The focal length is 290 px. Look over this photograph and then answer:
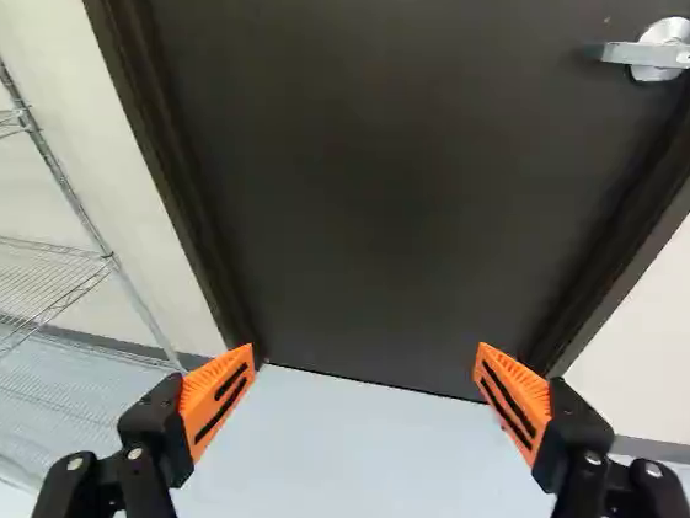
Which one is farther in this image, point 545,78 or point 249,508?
point 249,508

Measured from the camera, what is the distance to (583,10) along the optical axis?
0.425 metres

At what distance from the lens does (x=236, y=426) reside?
3.410 feet

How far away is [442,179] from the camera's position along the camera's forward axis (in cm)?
60.1

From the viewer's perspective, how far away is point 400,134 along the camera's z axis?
1.886 feet

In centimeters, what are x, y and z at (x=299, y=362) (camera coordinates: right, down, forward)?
(-17.7, 40.3, 111.7)

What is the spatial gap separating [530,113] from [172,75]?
64.4 centimetres

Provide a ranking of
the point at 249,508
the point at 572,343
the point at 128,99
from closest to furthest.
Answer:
the point at 128,99 < the point at 572,343 < the point at 249,508

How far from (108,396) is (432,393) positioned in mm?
1217

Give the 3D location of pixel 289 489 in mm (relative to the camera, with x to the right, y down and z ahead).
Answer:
(-174, 718, 859)

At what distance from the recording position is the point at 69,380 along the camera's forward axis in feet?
3.725

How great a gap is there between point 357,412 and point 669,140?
1.067 meters

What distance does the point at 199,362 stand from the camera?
109.5 cm

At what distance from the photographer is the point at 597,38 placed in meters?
0.437

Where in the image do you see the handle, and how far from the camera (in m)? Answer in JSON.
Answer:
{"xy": [654, 52], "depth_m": 0.376}

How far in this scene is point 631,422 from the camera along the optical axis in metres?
0.786

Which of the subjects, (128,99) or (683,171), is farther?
(128,99)

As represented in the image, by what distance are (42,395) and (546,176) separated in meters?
1.750
